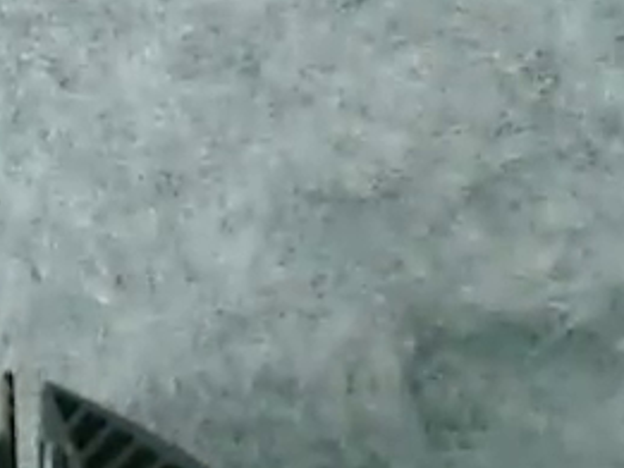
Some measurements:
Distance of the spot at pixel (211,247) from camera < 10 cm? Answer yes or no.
No.
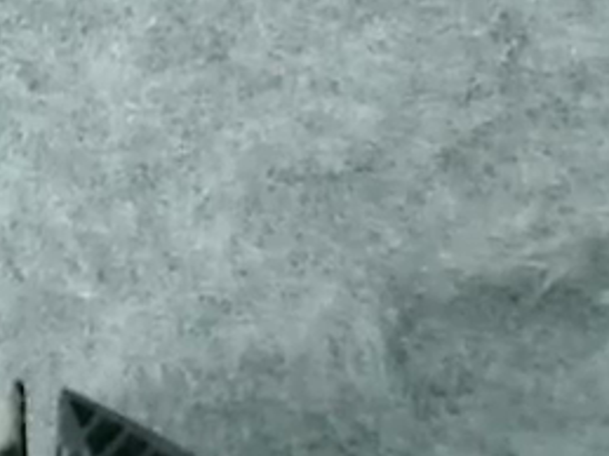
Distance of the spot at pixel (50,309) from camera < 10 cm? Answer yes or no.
No.
